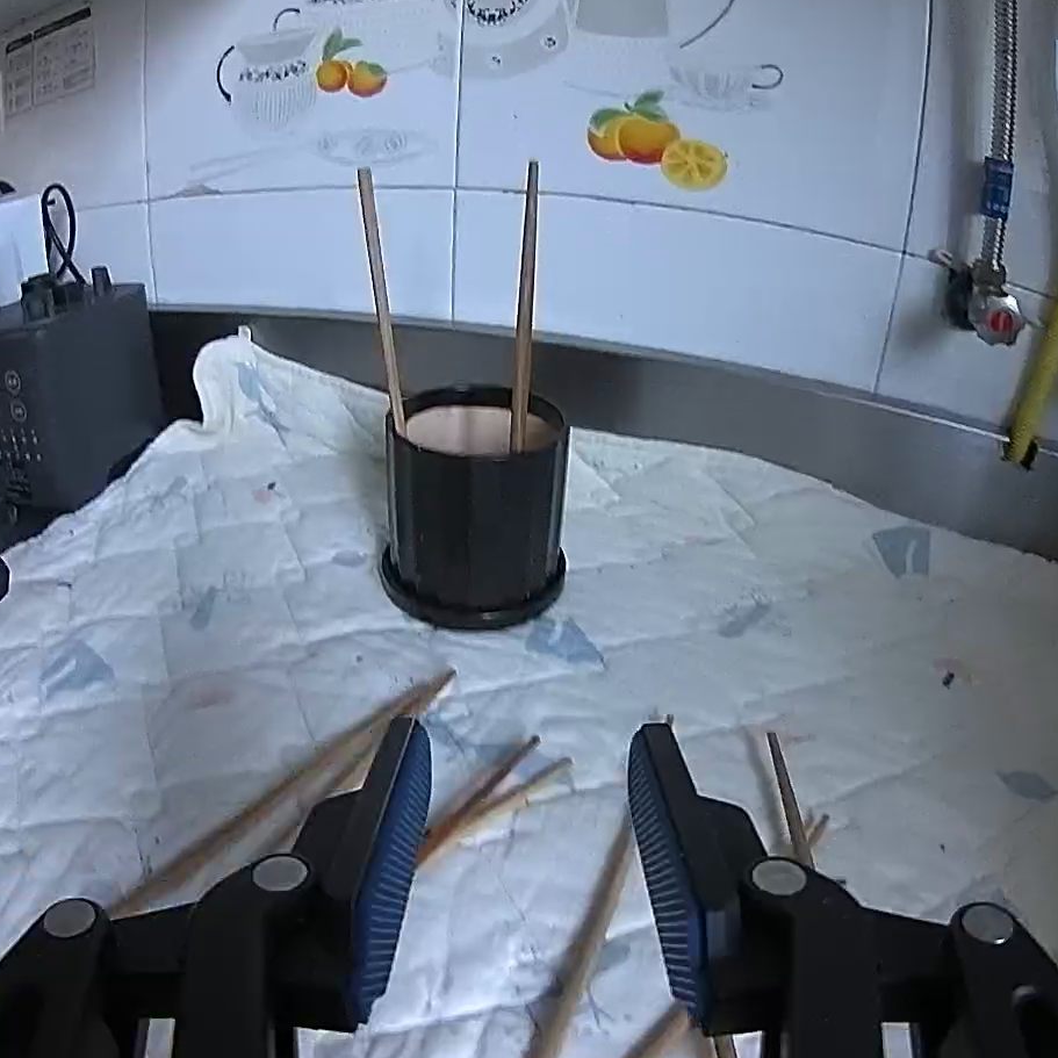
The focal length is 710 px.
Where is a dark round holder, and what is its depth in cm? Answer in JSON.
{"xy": [472, 552], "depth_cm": 38.6}
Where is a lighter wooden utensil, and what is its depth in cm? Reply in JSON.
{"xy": [381, 295], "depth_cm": 33.4}
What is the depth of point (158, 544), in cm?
46.1
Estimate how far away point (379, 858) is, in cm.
8.5
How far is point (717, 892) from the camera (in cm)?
7.4
